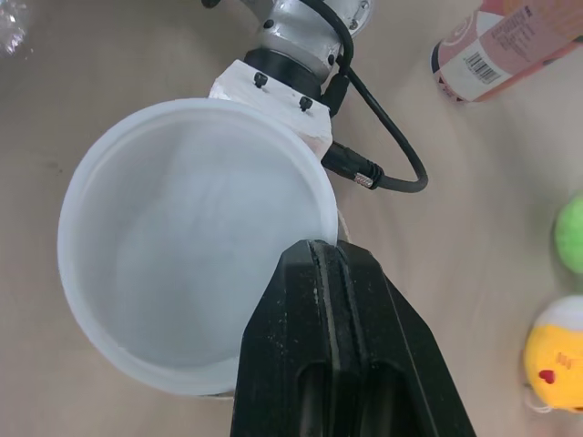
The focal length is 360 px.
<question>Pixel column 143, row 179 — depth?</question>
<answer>10.3 centimeters</answer>
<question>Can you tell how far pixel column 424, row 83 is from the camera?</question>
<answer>29.5 centimeters</answer>
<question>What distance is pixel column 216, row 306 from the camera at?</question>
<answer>10.8 centimeters</answer>
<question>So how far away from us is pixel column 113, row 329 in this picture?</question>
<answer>9.2 centimeters</answer>
